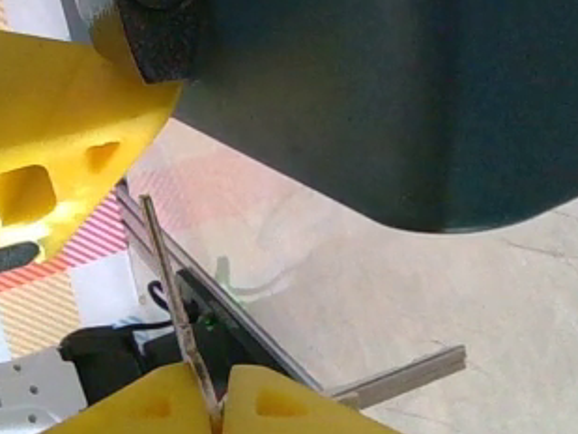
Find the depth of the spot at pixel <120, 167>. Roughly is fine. The distance between the lens and the spot at pixel <120, 167> is 12 cm.
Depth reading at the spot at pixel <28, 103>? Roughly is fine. Looking through the camera, the spot at pixel <28, 103> is about 12 cm away.
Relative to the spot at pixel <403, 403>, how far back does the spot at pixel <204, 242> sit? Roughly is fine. Depth-wise, the spot at pixel <204, 242> exceeds the spot at pixel <403, 403> by 21 cm.
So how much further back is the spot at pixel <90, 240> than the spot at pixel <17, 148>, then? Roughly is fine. The distance from the camera to the spot at pixel <90, 240> exceeds that to the spot at pixel <17, 148> by 74 cm.
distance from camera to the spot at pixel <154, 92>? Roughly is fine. The z-distance from the camera to the spot at pixel <154, 92> is 12 cm.
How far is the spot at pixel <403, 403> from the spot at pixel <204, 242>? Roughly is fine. A straight line from the spot at pixel <403, 403> to the spot at pixel <204, 242> would be 25 cm long.
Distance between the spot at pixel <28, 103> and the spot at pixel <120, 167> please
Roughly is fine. The distance separating the spot at pixel <28, 103> and the spot at pixel <120, 167> is roughly 2 cm.
